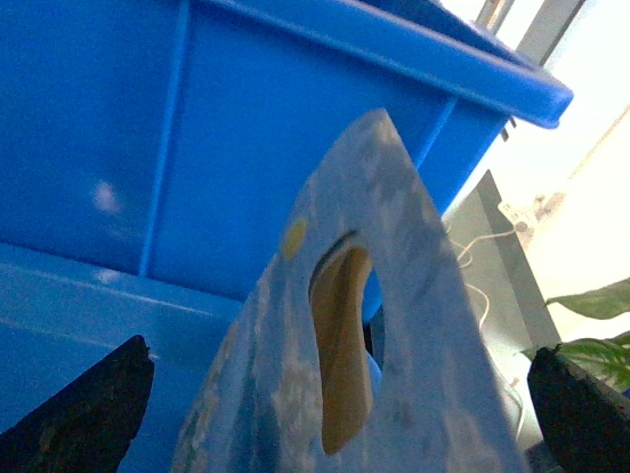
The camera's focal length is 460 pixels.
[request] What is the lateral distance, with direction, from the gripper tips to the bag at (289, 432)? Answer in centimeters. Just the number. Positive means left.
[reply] 1.2
